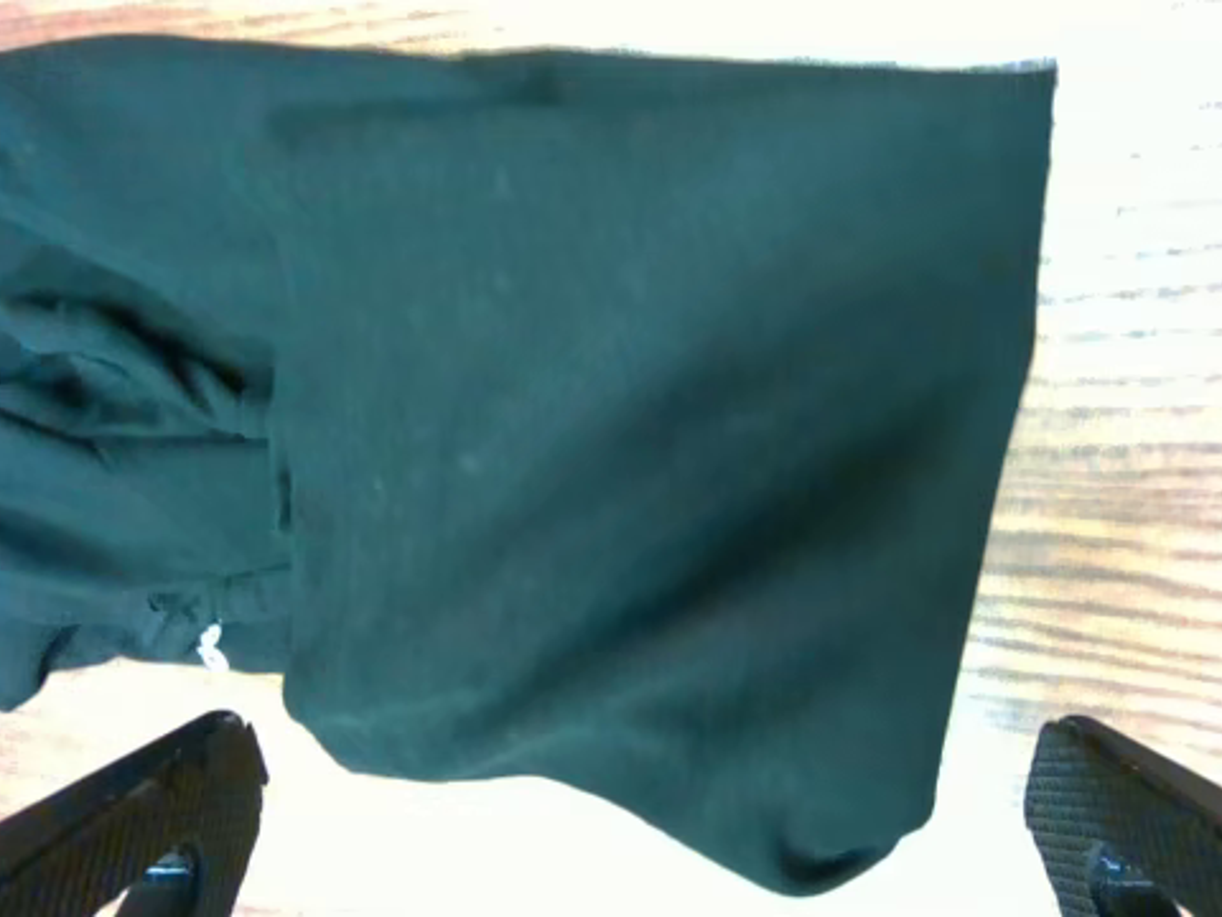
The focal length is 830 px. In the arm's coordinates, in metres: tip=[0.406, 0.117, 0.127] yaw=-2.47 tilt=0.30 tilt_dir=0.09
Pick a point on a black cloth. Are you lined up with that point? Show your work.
Black cloth: pixel (467, 370)
Going straight down, the gripper lands at: (770, 466)
Offset right in the image ~ -0.083 m
Offset up in the image ~ 0.021 m
Image right, in the arm's axes = (cos(yaw), sin(yaw)) = (cos(-2.47), sin(-2.47)) = (-0.783, -0.622)
Image up, in the arm's axes = (-sin(yaw), cos(yaw)) = (0.622, -0.783)
Move = offset right * image right + offset up * image up = -0.083 * (-0.783, -0.622) + 0.021 * (0.622, -0.783) = (0.078, 0.035) m
Goal = tip + move = (0.406, 0.117) + (0.078, 0.035) = (0.484, 0.152) m
Distance to move = sqrt(0.078**2 + 0.035**2) = 0.085 m
Lined up (within 0.02 m)? 0.085 >= 0.02, so no
